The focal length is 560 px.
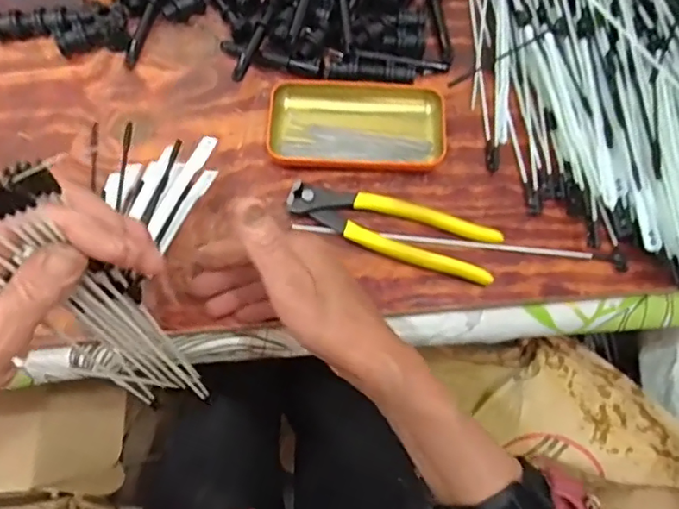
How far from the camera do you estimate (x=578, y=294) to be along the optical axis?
1.426 ft

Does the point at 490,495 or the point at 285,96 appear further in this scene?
the point at 285,96

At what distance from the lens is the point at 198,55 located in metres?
0.511

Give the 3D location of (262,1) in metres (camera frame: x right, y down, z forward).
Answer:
(-0.070, -0.233, 0.517)

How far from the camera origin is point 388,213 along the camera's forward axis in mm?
452

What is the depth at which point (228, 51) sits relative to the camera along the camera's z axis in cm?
51.1

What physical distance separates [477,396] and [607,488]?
402 millimetres

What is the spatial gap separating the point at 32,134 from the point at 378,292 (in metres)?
0.322

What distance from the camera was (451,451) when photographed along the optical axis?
12.49 inches

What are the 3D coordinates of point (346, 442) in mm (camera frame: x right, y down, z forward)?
(8, 215, 644)

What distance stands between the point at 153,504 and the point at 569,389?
17.24 inches

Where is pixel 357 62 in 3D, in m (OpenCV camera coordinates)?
(0.016, -0.166, 0.485)

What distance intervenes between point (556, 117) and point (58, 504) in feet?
2.589

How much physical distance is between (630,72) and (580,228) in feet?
0.460

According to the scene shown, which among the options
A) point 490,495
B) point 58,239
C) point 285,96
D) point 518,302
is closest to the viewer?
point 58,239

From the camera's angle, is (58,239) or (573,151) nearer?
(58,239)

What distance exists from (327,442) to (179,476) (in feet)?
0.545

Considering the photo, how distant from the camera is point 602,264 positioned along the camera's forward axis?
0.446 metres

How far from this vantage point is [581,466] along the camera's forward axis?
1.706ft

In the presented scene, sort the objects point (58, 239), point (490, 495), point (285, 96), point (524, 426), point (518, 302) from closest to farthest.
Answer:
1. point (58, 239)
2. point (490, 495)
3. point (518, 302)
4. point (285, 96)
5. point (524, 426)

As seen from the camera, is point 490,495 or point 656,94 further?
point 656,94

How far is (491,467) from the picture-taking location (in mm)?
319

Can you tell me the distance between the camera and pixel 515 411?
53.7 centimetres
